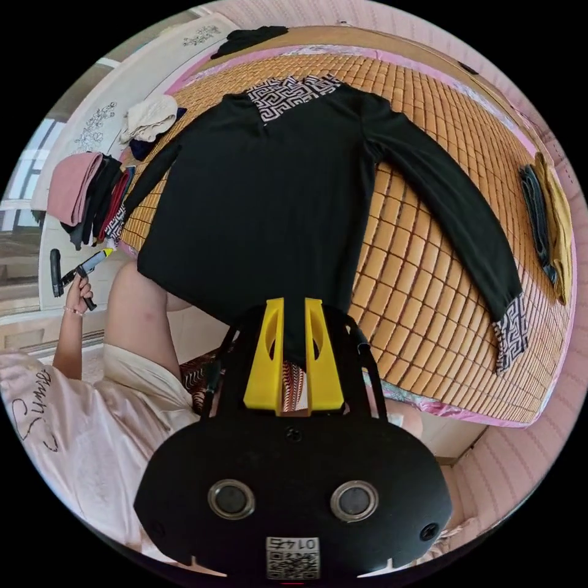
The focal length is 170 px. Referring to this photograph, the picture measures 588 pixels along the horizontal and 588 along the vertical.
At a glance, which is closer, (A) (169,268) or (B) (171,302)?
(A) (169,268)

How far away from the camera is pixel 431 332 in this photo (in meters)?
0.195

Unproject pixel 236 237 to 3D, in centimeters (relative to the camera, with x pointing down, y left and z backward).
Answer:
(-9.8, 8.8, -25.3)

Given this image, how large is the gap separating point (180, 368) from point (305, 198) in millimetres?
513

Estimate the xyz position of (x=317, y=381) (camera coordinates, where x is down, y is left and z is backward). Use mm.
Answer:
(34, -10, -66)

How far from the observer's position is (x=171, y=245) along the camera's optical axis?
0.290 m

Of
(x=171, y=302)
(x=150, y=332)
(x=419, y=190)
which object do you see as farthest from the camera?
(x=171, y=302)

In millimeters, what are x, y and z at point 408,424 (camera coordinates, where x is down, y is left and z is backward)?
(211, -197, -204)

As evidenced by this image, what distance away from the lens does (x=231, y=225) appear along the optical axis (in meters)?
0.254

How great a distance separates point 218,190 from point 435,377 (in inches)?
18.85

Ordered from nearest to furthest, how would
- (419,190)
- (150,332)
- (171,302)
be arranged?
(419,190) → (150,332) → (171,302)

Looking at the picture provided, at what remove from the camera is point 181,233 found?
0.926 ft

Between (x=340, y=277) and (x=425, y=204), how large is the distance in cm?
17.4

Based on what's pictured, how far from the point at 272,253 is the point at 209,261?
11.5 cm

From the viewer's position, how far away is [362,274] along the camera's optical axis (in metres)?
0.217

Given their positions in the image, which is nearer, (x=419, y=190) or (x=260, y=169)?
(x=419, y=190)

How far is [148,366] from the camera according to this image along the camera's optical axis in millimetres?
294

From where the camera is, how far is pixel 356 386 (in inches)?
2.47

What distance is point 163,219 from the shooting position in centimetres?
29.4

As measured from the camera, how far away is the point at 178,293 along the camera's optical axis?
0.298 meters

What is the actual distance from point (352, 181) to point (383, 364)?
0.868ft

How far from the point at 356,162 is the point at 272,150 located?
143mm

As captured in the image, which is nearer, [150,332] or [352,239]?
[352,239]
